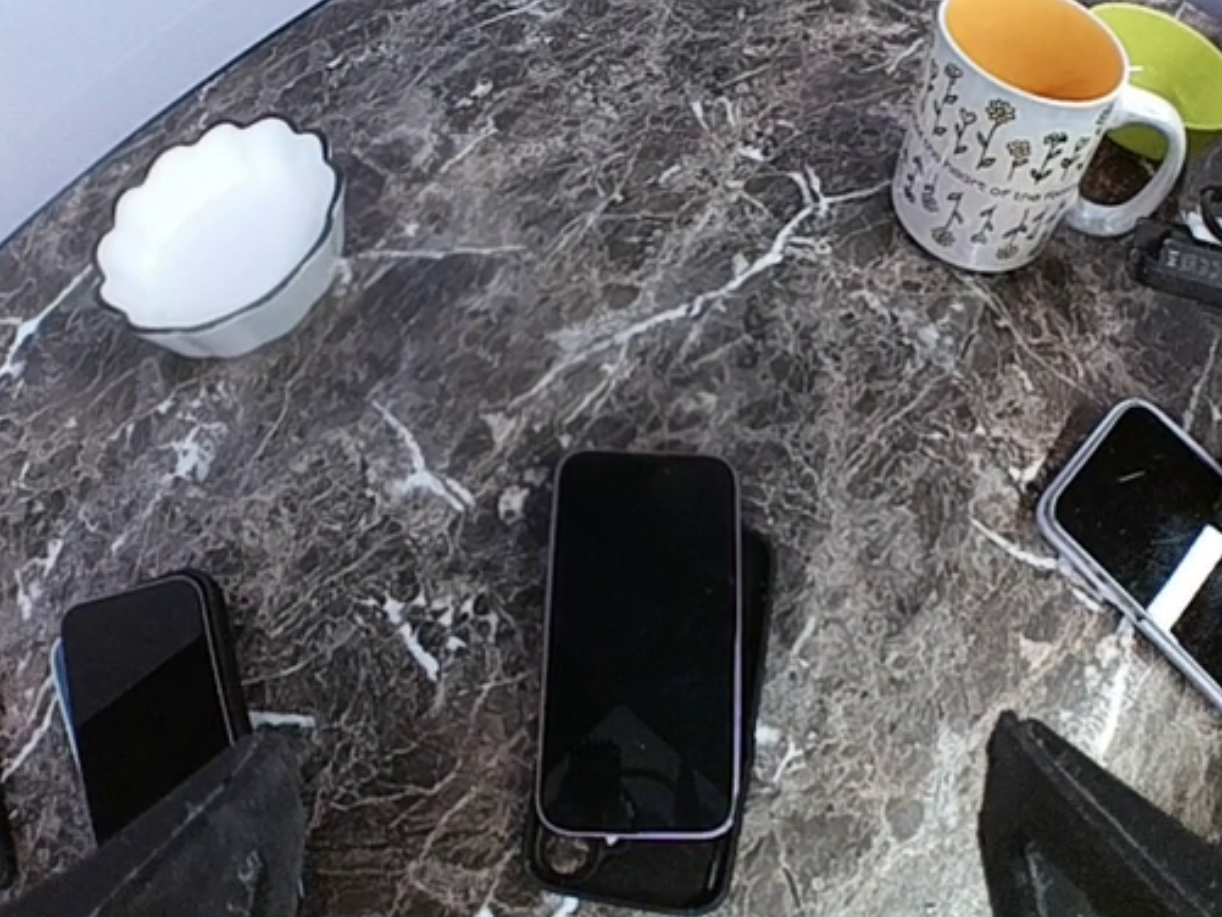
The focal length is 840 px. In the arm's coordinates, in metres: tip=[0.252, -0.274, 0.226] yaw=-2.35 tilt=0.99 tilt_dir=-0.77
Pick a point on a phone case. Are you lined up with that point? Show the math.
Phone case: at (640, 876)
Going straight down, the gripper lands at: (653, 810)
Error right in the picture ≈ -0.005 m
Error up in the picture ≈ -0.025 m
Picture right, in the arm's axes = (cos(yaw), sin(yaw)) = (cos(-2.35), sin(-2.35)) = (-0.703, -0.711)
Picture up, in the arm's axes = (-sin(yaw), cos(yaw)) = (0.711, -0.703)
Move = error right × picture right + error up × picture up = -0.005 × (-0.703, -0.711) + (-0.025) × (0.711, -0.703) = (-0.014, 0.021) m
Goal = tip + move = (0.252, -0.274) + (-0.014, 0.021) = (0.238, -0.253) m
Length of the move = √((-0.014)² + 0.021²) = 0.025 m
Lined up (within 0.02 m)? 0.025 ≥ 0.02, so no
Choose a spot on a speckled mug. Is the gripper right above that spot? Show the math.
Speckled mug: at (1003, 110)
Going straight down, the gripper lands at: (653, 810)
Error right in the picture ≈ 0.147 m
Error up in the picture ≈ 0.232 m
Picture right, in the arm's axes = (cos(yaw), sin(yaw)) = (cos(-2.35), sin(-2.35)) = (-0.703, -0.711)
Picture up, in the arm's axes = (-sin(yaw), cos(yaw)) = (0.711, -0.703)
Move = error right × picture right + error up × picture up = 0.147 × (-0.703, -0.711) + 0.232 × (0.711, -0.703) = (0.062, -0.268) m
Goal = tip + move = (0.252, -0.274) + (0.062, -0.268) = (0.314, -0.542) m
Length of the move = √(0.062² + (-0.268)²) = 0.275 m
Lined up (within 0.02 m)? 0.275 ≥ 0.02, so no
